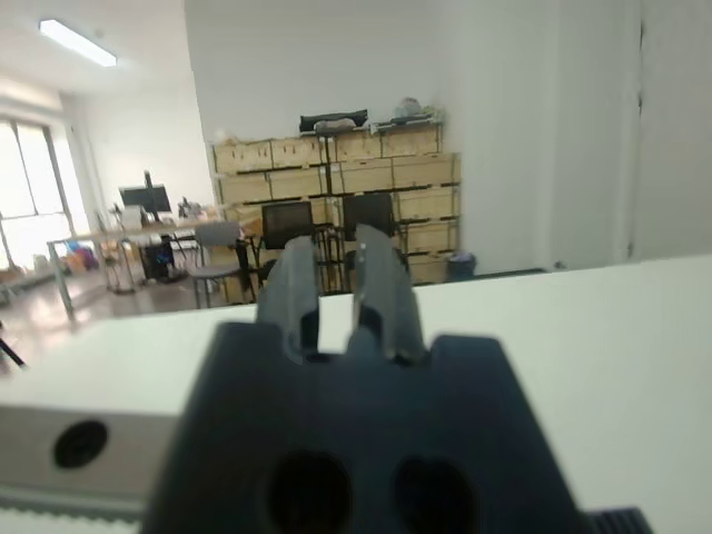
- the point at (x=80, y=112) depth from viewpoint: 14.9 ft
- camera-to-point at (x=414, y=250) distance: 9.5 ft
- shallower of the point at (x=51, y=300) and the point at (x=434, y=70): the point at (x=434, y=70)
